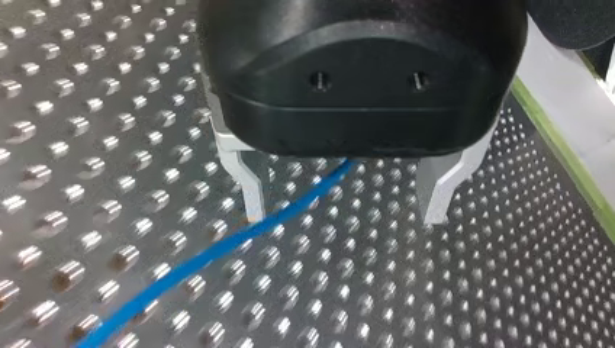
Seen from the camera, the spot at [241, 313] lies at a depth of 7.2 inches.
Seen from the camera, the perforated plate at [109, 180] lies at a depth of 7.1 inches.
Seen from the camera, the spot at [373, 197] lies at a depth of 10.5 inches.
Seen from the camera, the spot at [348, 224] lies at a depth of 9.6 inches.
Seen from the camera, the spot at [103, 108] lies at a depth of 7.7 inches.
